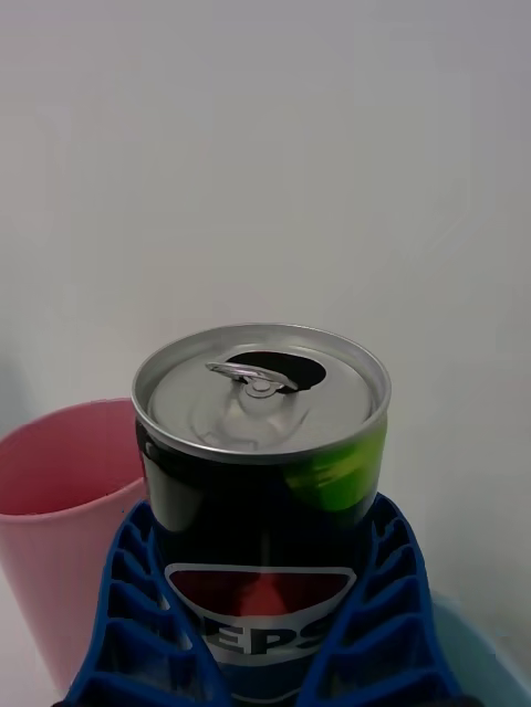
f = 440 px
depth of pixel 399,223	228 mm
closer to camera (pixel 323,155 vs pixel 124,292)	Pixel 323,155
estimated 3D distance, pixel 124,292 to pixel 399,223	285 mm
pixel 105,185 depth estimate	385 mm
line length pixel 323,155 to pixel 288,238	53 mm
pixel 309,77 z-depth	230 mm
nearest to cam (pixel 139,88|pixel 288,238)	Pixel 288,238
